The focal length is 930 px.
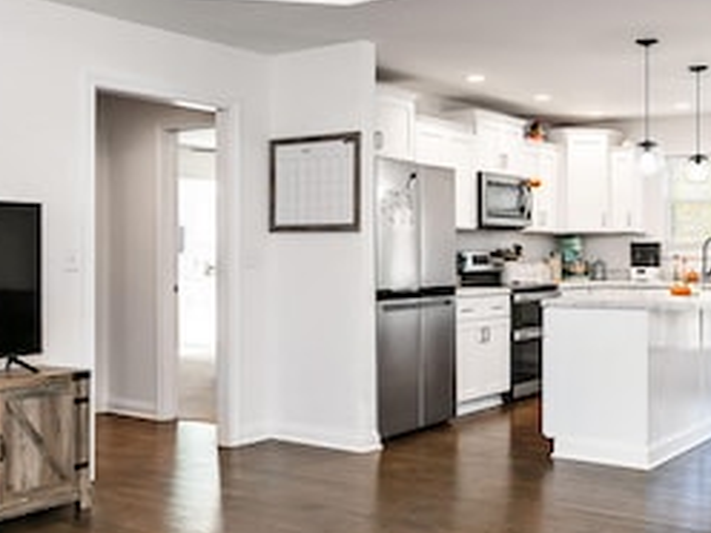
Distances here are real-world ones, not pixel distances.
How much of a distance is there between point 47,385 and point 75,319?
2.22 ft

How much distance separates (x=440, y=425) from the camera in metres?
6.37

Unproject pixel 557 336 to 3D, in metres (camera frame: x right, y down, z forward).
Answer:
(1.19, 0.41, 5.38)

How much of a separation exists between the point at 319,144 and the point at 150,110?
151 centimetres

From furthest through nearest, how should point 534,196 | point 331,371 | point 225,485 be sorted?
point 534,196 > point 331,371 > point 225,485

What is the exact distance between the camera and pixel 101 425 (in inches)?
265

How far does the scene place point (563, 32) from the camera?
5197mm

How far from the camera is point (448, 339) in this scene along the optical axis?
6380 mm

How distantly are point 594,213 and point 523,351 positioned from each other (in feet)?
5.50

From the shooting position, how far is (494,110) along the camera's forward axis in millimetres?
8139

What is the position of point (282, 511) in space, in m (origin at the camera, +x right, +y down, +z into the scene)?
(-0.32, 1.12, 4.42)

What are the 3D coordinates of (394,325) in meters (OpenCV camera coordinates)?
(0.26, 0.36, 5.87)

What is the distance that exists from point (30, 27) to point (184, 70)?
990mm

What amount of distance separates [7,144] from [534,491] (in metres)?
3.07

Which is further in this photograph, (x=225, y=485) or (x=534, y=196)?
(x=534, y=196)

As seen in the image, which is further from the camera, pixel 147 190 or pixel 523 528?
pixel 147 190

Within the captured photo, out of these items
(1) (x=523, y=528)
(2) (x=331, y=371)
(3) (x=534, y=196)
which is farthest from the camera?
(3) (x=534, y=196)

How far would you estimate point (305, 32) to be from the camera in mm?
5424

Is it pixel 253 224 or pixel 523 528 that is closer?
pixel 523 528

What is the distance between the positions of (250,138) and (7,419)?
2.40 m

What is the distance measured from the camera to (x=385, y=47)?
18.8ft

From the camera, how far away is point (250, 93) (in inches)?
236

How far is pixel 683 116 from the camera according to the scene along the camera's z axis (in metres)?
8.19
